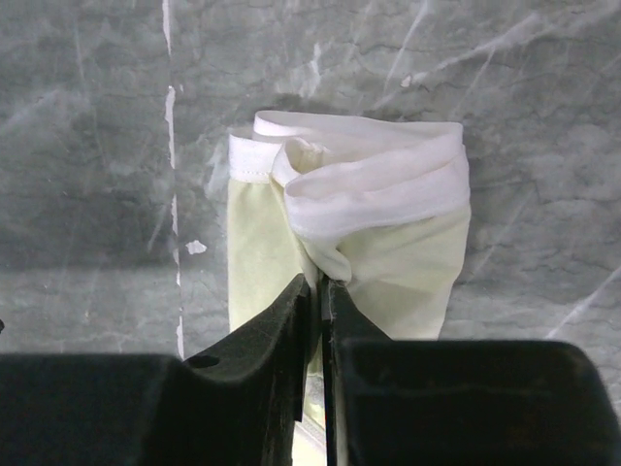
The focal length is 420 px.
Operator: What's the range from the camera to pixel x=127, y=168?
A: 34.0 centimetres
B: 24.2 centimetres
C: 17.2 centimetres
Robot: C
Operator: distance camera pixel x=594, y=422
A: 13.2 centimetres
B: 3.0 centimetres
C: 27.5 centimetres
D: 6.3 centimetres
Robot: B
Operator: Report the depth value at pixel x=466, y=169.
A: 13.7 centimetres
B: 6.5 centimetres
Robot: A
